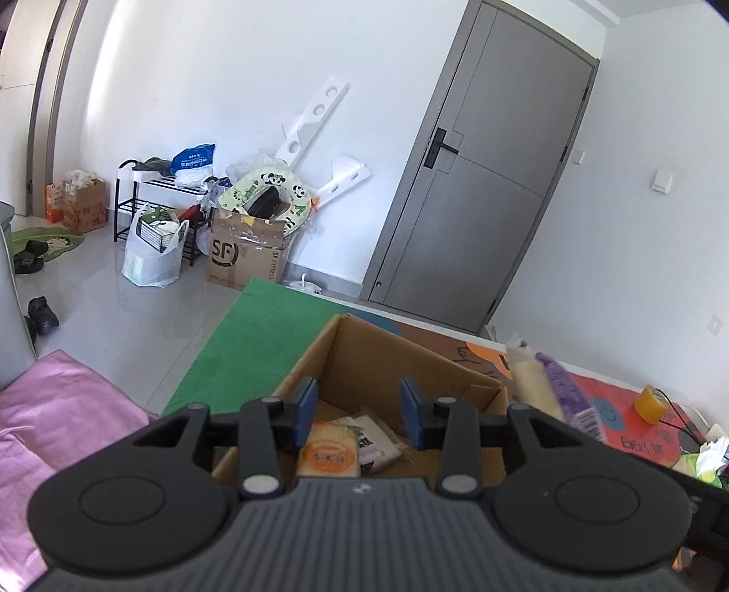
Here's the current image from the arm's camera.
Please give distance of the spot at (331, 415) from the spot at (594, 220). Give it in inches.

62.7 in.

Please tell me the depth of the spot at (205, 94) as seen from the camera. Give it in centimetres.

146.6 cm.

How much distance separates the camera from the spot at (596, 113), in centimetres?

131.4 cm.

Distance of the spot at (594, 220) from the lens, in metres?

1.296 m.

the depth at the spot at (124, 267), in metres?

1.455 m.

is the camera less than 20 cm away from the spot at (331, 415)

No.

